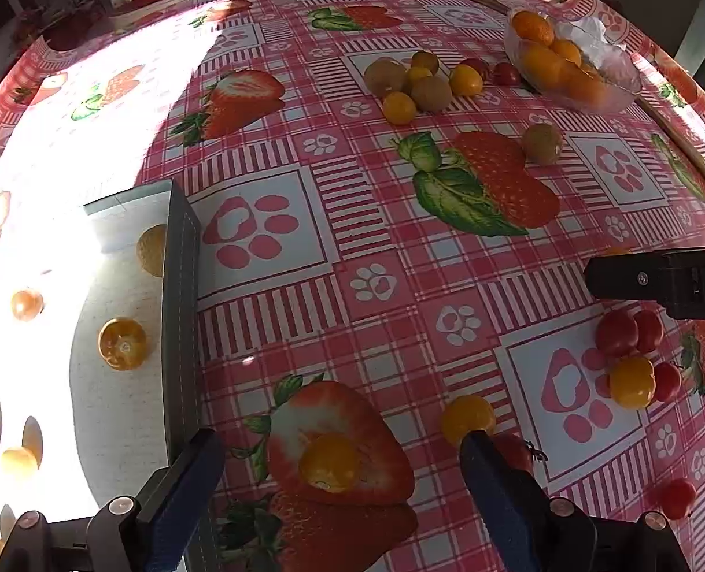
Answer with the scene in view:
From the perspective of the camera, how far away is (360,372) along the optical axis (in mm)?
139

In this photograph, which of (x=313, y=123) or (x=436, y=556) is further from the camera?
(x=313, y=123)

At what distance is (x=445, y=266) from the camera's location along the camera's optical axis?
0.522 feet

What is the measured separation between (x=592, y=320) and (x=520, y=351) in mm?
48

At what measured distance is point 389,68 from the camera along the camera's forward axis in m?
0.198

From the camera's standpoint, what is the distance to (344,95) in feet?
0.712

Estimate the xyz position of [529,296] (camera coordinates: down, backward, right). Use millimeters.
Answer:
(3, -152, 83)

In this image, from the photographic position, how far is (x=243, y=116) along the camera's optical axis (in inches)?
8.22

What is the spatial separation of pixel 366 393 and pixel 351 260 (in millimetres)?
59

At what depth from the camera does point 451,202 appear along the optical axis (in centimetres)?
17.5

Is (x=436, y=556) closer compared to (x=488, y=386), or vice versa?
(x=436, y=556)

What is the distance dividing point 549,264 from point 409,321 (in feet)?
0.264

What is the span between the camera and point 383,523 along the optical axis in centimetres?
11.2

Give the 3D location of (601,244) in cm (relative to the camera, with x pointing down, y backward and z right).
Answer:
(-2.9, -16.7, 14.1)

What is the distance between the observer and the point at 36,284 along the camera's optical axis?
15.7cm

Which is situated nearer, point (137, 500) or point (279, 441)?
point (137, 500)

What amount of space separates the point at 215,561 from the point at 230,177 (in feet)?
0.608
